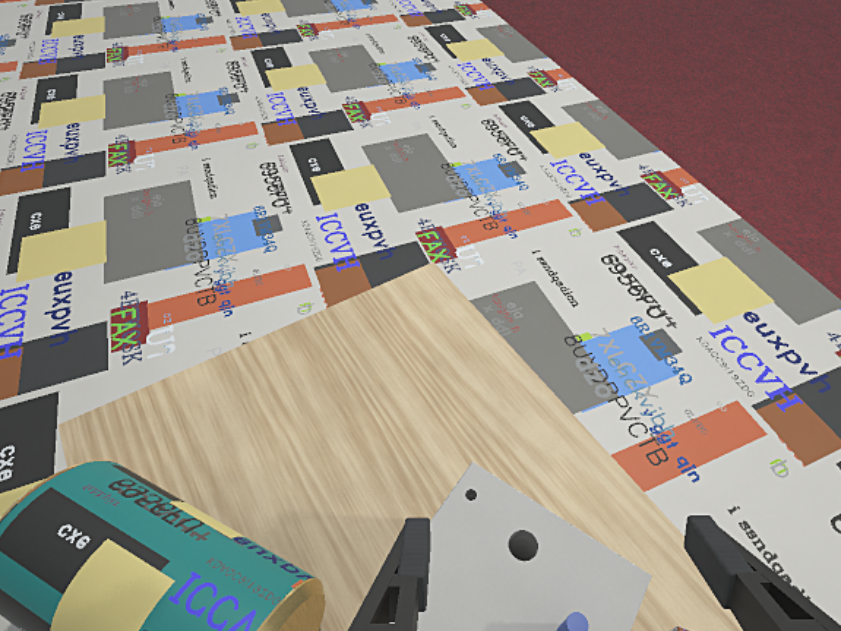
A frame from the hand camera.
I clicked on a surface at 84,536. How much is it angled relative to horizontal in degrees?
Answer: 4
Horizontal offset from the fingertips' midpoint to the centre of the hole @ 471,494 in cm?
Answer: 4.0
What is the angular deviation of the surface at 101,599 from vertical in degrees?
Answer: 73
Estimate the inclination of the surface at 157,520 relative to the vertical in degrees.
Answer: 53
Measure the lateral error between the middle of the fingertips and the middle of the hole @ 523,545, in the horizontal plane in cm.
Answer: 1.6
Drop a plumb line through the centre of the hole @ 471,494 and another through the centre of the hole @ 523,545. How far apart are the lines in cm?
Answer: 2.7
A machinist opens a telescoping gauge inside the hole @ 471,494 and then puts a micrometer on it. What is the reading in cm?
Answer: 0.5
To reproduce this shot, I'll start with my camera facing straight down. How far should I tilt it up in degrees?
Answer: 41
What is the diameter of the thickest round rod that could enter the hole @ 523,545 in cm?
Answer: 1.1
